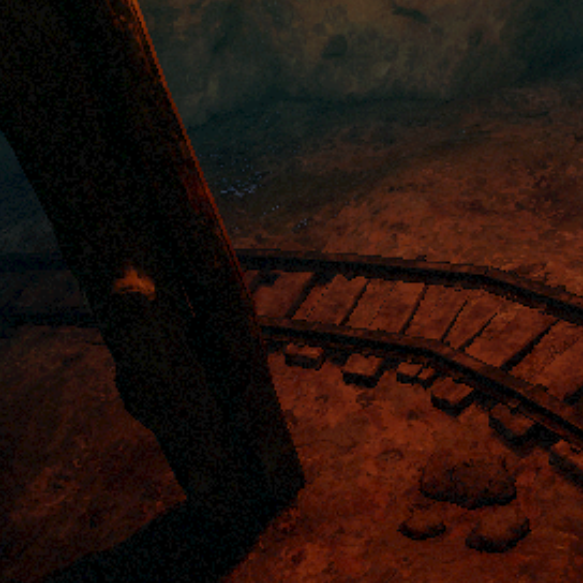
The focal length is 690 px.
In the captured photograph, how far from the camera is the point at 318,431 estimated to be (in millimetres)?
3608

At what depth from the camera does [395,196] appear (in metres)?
5.21

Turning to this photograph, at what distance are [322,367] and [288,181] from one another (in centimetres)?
269

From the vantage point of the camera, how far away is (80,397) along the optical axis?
428 cm

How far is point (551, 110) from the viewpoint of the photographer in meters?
5.96

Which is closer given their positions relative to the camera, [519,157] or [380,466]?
[380,466]

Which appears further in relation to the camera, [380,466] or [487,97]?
[487,97]

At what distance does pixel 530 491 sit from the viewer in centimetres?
307

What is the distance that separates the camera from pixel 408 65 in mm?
6935

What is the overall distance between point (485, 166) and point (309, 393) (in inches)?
96.3

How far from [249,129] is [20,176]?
257cm

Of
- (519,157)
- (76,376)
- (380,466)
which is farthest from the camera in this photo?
(519,157)

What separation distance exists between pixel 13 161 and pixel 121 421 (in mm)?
4730

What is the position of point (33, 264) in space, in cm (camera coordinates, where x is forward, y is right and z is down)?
(582, -211, -17)

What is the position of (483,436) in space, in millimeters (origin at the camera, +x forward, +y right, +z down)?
(3396, 984, 752)

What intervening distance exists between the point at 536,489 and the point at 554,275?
1476 mm

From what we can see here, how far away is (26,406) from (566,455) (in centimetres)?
318

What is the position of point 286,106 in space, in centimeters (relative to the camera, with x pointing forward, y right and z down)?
(758, -4, -183)

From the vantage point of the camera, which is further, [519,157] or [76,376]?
[519,157]

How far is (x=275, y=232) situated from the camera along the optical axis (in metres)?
5.69

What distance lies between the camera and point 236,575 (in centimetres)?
304

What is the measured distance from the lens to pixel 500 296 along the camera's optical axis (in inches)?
161

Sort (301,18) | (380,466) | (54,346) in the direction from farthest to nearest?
1. (301,18)
2. (54,346)
3. (380,466)
